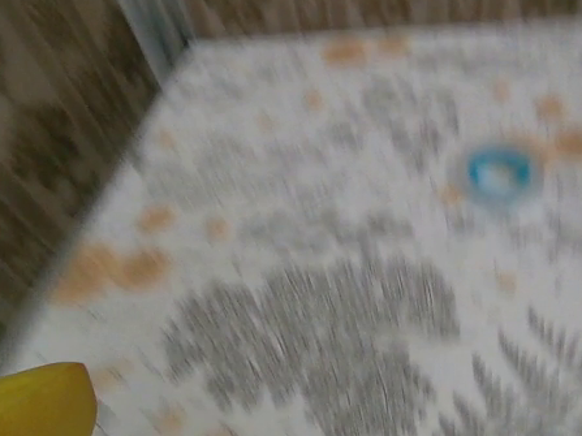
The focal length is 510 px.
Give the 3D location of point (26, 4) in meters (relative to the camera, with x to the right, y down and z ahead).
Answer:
(-0.191, -0.155, 0.375)

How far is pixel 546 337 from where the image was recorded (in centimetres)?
23.5

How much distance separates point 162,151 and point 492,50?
27.0cm

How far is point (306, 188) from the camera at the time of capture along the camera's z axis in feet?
1.090

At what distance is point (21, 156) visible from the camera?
381 mm

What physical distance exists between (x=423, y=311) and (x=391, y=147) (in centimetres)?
12.6

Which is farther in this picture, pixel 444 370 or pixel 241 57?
pixel 241 57

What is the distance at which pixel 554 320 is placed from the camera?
0.783ft

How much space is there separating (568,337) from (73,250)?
29.8 cm

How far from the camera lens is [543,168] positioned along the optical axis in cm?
29.9

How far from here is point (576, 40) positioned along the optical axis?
14.62 inches

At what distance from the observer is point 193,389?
26.0 centimetres

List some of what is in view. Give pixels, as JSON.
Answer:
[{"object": "blue ring", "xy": [499, 172]}]

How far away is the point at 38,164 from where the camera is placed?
396 millimetres

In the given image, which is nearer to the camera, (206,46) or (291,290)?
(291,290)

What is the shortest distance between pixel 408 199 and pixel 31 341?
0.233 meters

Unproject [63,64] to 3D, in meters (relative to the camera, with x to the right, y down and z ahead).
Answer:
(-0.181, -0.123, 0.413)

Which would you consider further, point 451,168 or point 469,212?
point 451,168
